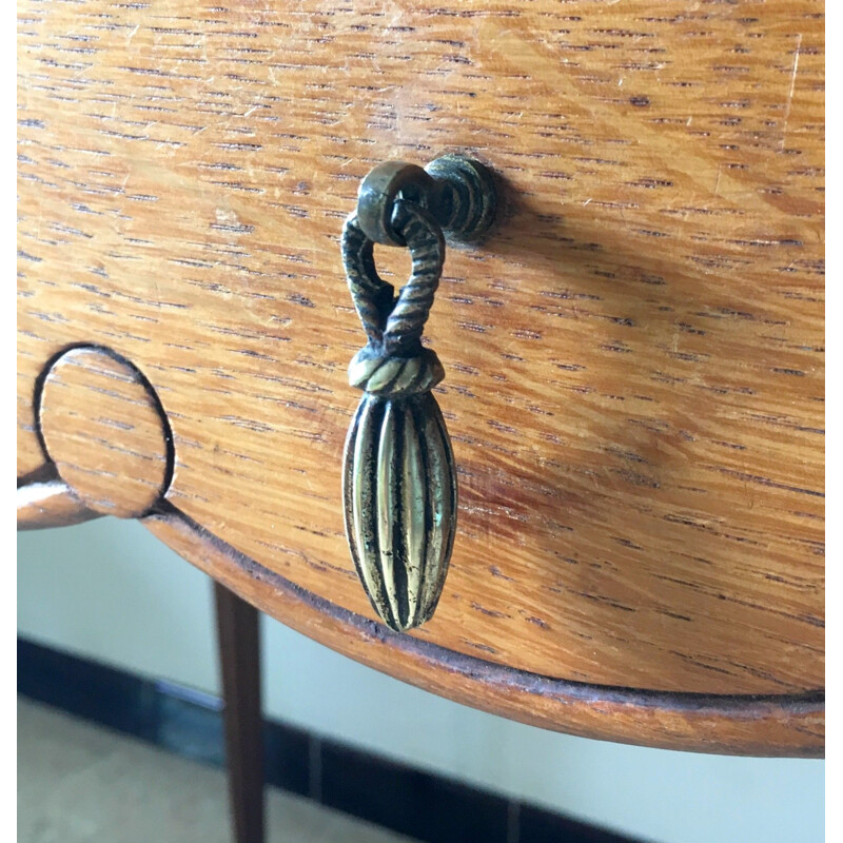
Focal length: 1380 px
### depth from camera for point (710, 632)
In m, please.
0.191 metres

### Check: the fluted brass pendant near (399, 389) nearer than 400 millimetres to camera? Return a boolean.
True

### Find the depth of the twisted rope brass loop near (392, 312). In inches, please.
6.9 inches

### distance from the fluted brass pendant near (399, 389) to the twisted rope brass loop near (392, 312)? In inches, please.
0.4 inches

